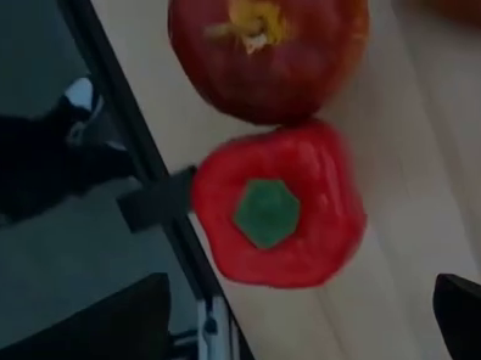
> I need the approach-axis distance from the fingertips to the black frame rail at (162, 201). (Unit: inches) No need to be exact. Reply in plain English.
Projected onto the approach axis, the distance from the fingertips to the black frame rail at (162, 201) comes to 5 inches.
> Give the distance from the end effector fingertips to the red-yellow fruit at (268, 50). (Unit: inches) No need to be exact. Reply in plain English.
The distance separating the red-yellow fruit at (268, 50) from the fingertips is 3 inches.
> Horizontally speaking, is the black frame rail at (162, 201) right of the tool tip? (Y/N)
N
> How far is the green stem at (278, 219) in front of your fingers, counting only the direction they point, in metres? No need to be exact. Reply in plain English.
For the fingertips to be even with the green stem at (278, 219), the arm must advance 0.05 metres.
